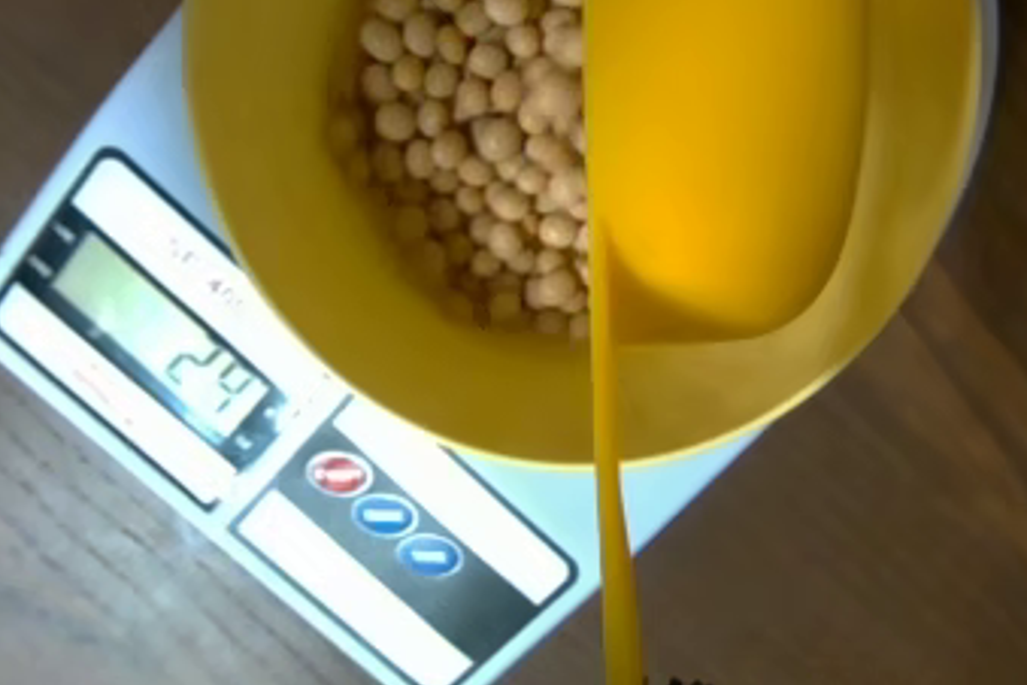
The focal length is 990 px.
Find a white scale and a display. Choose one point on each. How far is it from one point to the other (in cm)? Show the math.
White scale: pixel (419, 544), depth: about 23.3 cm
Display: pixel (104, 286), depth: about 21.9 cm
Offset across the image: about 9.0 cm
Depth offset = 23.3 - 21.9 = 1.4 cm
Distance = sqrt(offset across the image^2 + depth offset^2) = sqrt(9.0^2 + 1.4^2) = 9.1 cm
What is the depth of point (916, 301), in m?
0.24
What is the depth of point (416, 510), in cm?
23.0
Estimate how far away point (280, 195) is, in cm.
16.5
